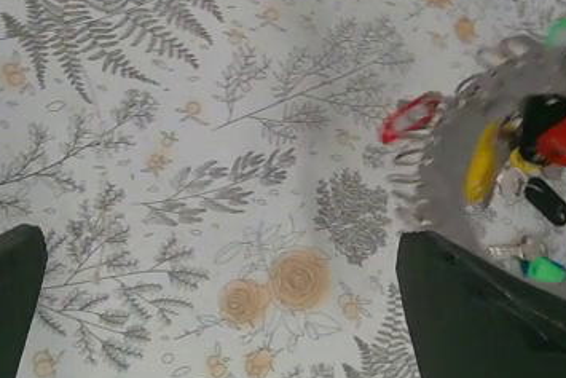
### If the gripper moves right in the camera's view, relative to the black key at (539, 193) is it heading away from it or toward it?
toward it

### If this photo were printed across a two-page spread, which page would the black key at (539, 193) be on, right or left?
right

